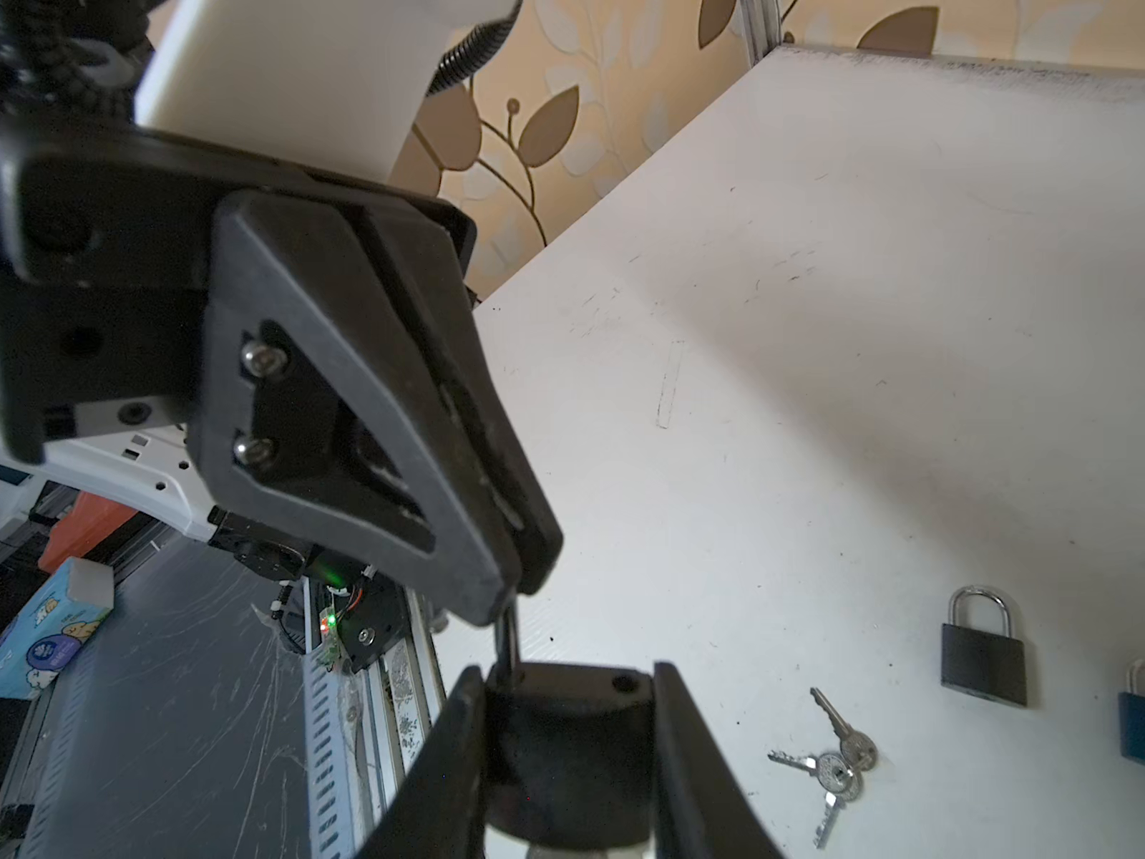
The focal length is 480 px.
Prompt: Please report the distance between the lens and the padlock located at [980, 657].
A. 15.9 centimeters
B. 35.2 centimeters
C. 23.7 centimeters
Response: C. 23.7 centimeters

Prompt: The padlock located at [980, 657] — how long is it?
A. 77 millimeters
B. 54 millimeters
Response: B. 54 millimeters

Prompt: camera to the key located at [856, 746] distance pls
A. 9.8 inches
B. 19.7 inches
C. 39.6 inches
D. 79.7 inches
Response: A. 9.8 inches

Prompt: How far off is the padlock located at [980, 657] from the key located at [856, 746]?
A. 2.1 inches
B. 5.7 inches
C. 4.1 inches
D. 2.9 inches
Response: D. 2.9 inches

